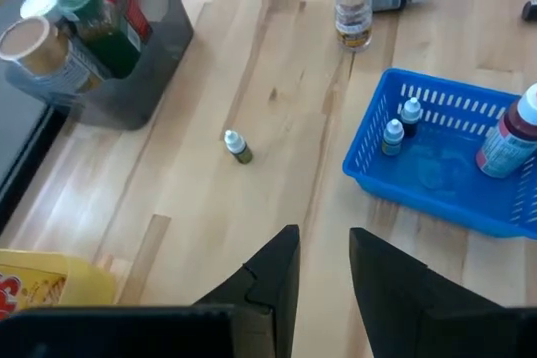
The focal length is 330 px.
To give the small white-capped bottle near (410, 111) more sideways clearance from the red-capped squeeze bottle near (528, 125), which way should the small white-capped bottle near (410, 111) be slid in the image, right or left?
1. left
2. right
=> 1
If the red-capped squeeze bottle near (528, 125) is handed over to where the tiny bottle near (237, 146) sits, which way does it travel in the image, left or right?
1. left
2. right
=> 1
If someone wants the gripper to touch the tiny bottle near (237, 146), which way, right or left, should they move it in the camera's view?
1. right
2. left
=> 2
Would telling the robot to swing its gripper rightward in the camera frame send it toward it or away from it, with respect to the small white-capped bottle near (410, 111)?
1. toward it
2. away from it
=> 1
